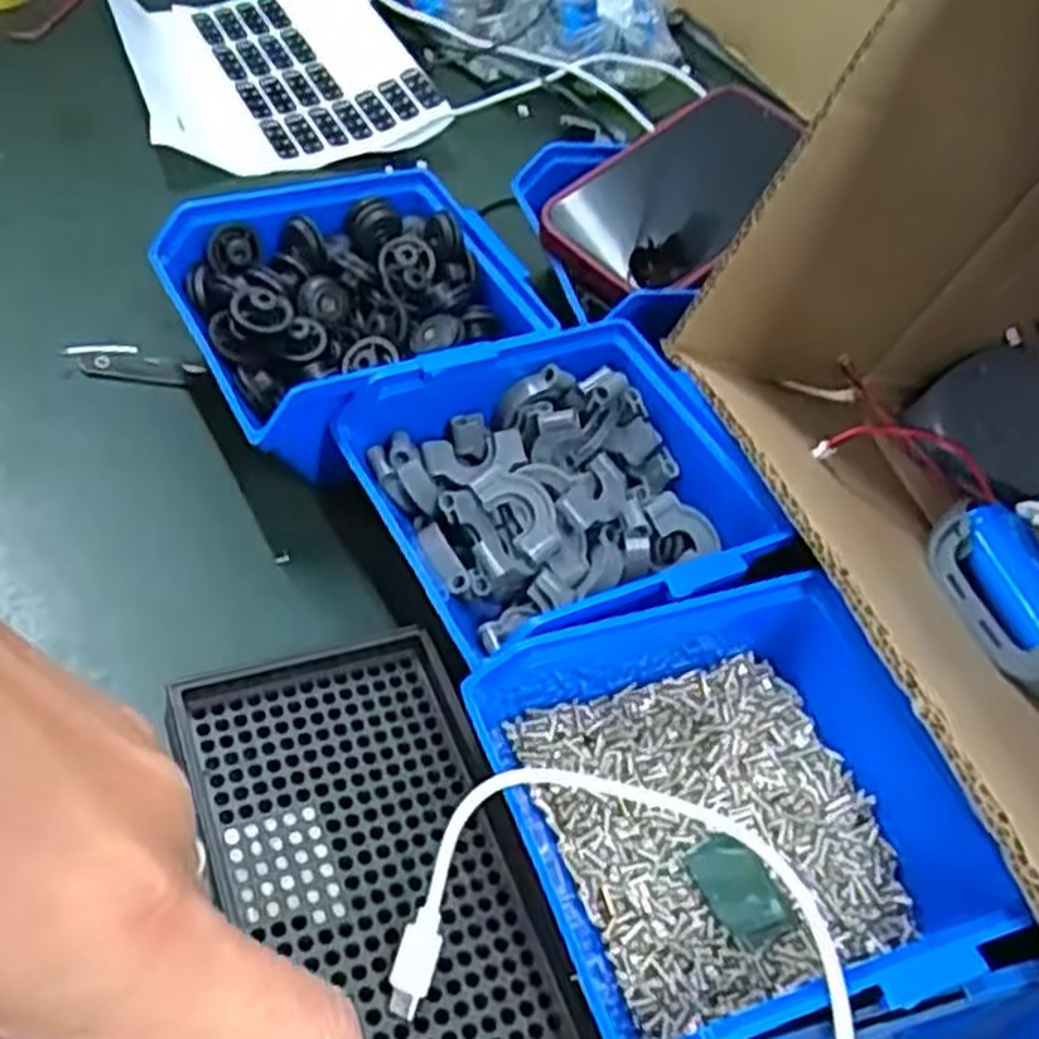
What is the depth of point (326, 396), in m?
0.376
